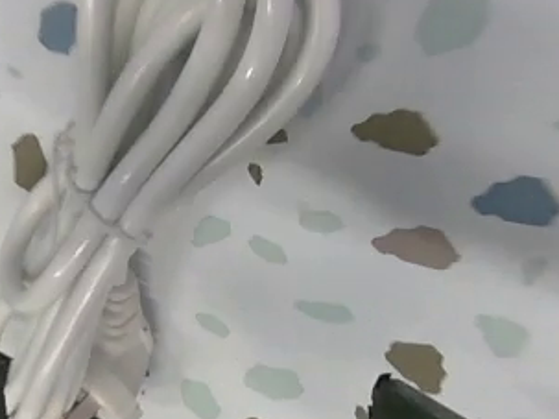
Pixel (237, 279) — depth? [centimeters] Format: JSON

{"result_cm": 21.2}

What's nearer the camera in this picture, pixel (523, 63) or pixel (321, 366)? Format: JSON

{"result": "pixel (523, 63)"}

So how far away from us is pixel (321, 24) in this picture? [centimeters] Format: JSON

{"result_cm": 16.2}

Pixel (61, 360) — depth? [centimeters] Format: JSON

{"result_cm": 18.9}

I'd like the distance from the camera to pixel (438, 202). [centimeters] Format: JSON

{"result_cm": 18.1}

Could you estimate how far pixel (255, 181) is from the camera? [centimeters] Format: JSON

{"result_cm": 19.4}

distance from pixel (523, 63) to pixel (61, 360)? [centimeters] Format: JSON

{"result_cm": 13.2}

